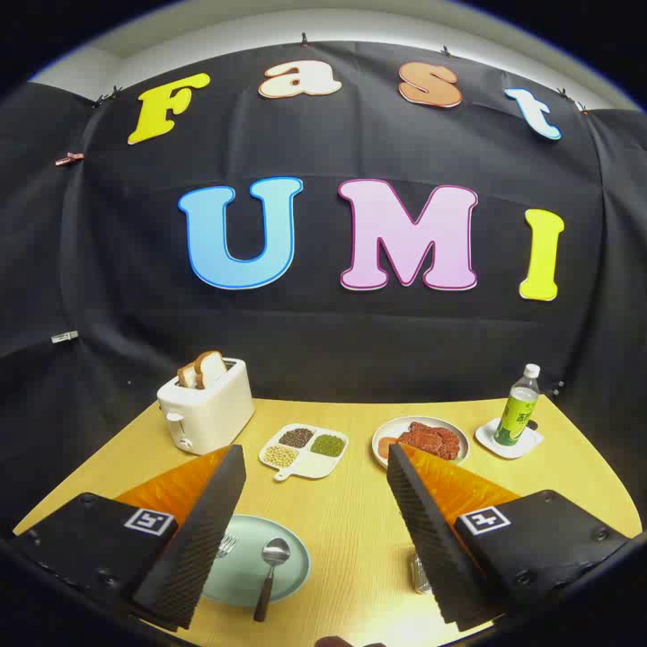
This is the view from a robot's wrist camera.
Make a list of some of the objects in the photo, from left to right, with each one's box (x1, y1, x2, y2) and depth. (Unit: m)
- white toaster: [157, 358, 254, 455], 0.511 m
- blue letter U: [178, 177, 303, 290], 0.728 m
- bread slice: [193, 350, 226, 388], 0.597 m
- metal spoon: [253, 537, 290, 622], 0.309 m
- white divided dish: [259, 423, 349, 482], 0.515 m
- pink letter M: [339, 179, 477, 291], 0.661 m
- plate of meat: [371, 416, 470, 467], 0.537 m
- white saucer: [474, 418, 544, 459], 0.508 m
- green plastic bottle: [494, 364, 540, 446], 0.462 m

